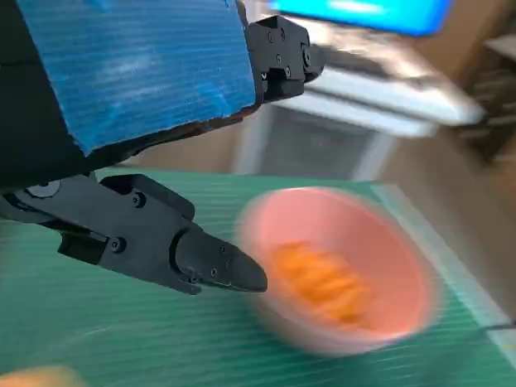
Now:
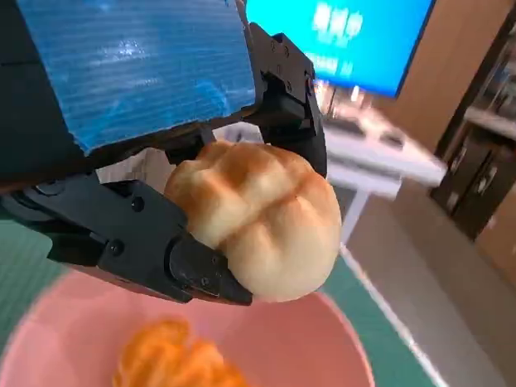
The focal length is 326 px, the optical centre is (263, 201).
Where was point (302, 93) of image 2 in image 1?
on the gripper
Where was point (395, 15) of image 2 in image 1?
out of view
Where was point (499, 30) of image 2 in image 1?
out of view
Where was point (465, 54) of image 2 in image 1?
out of view
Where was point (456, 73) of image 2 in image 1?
out of view
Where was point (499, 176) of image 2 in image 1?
out of view
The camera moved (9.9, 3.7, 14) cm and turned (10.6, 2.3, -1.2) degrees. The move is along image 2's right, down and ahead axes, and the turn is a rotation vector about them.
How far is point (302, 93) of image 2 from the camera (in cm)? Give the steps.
In image 1: it moves with the camera, so can't triangulate
Depth ≈ 12.5 cm
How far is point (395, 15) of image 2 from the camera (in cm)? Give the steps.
In image 1: out of view, so can't triangulate
Depth ≈ 96.7 cm
